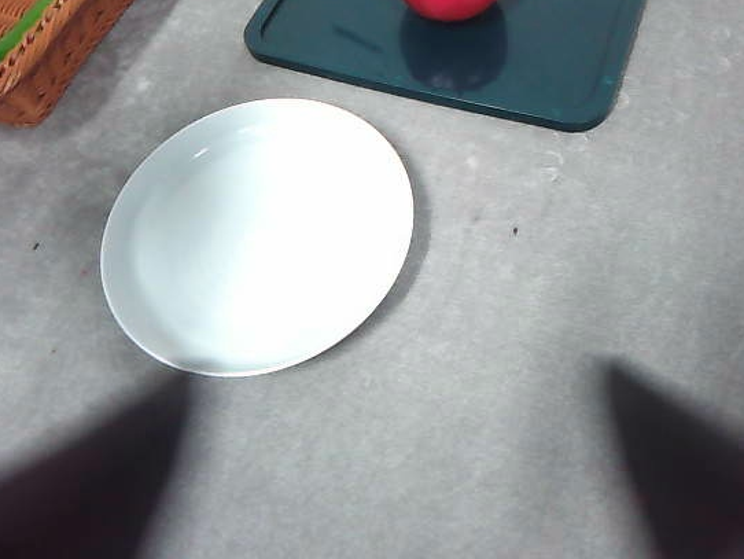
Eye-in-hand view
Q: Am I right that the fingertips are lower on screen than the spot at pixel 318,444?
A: Nope
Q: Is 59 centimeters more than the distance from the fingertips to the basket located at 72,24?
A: Yep
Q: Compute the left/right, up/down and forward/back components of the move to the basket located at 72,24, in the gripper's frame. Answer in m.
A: Left: 0.230 meters, up: 0.047 meters and forward: 0.357 meters
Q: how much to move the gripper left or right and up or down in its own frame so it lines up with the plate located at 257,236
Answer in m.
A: Left: 0.086 meters and down: 0.069 meters
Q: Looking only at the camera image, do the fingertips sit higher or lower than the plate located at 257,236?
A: Lower
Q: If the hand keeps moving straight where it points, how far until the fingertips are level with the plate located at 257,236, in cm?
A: 24.4 centimeters
